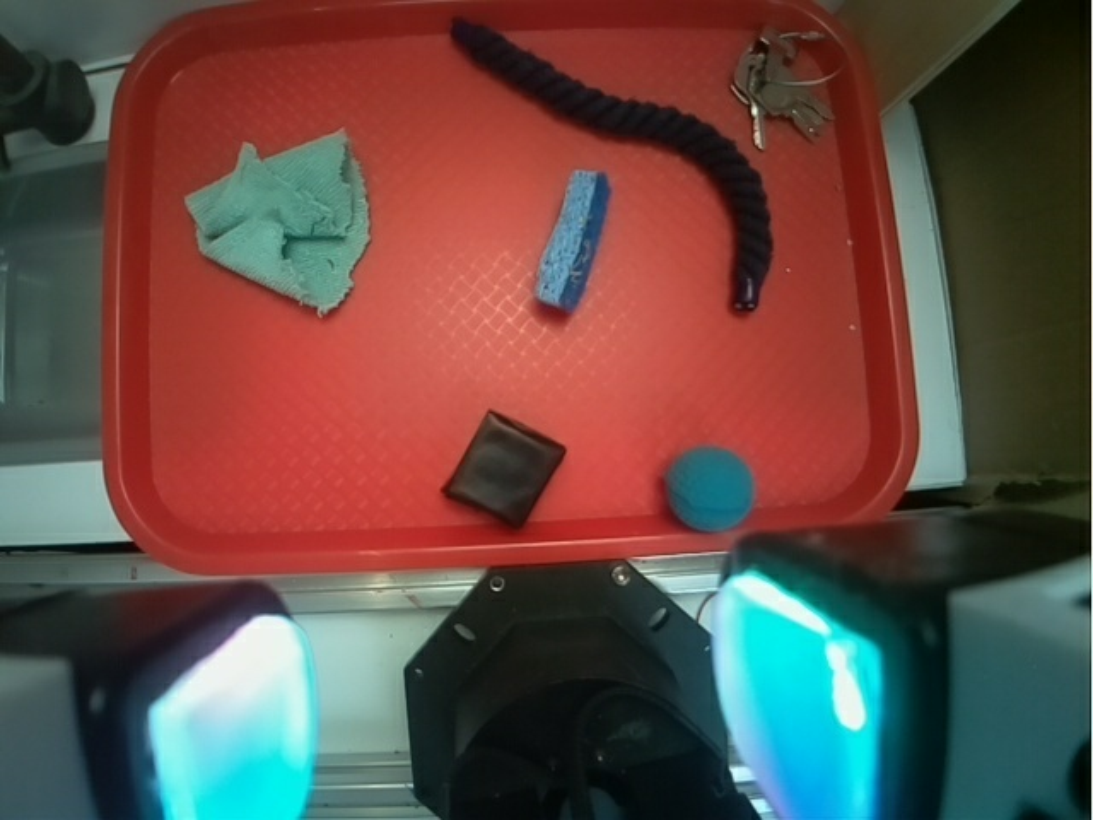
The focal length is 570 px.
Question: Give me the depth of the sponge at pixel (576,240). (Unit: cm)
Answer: about 26 cm

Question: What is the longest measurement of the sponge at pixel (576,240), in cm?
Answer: about 7 cm

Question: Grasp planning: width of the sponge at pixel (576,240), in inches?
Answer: about 1 in

